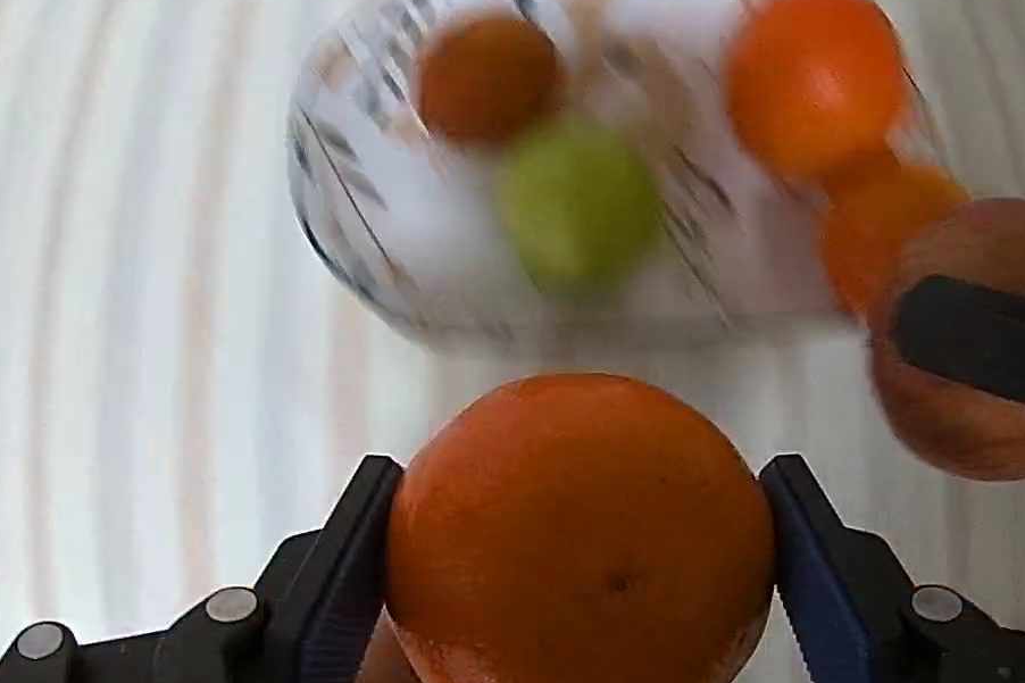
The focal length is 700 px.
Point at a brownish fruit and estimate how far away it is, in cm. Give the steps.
Location: (486, 75)
Endpoints: (420, 119), (548, 36)
Size in pixels = √((548 - 420)² + (119 - 36)²) = 153 px
Real size ≈ 5.7 cm
Depth = focal length × real size / size in pixels = 700 × 5.7 / 153 = 26.1 cm
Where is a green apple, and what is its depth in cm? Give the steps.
Location: (581, 206)
Endpoints: (527, 133), (629, 278)
Size in pixels = √((629 - 527)² + (278 - 133)²) = 177 px
Real size ≈ 6.3 cm
Depth = focal length × real size / size in pixels = 700 × 6.3 / 177 = 24.9 cm
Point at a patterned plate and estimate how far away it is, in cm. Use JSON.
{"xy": [359, 240], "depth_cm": 25.2}
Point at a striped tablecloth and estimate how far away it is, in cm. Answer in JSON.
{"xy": [64, 194], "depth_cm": 25.7}
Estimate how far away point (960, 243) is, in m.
0.139
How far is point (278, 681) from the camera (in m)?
0.063
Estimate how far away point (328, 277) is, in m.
0.270
